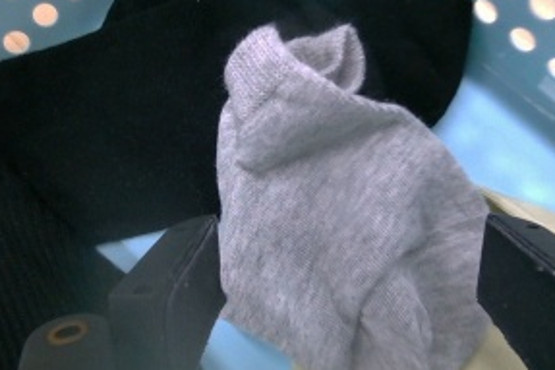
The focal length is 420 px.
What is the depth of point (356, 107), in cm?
10.4
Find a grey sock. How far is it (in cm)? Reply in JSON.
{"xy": [354, 212], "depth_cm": 11.5}
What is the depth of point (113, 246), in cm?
15.8
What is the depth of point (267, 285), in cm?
12.0
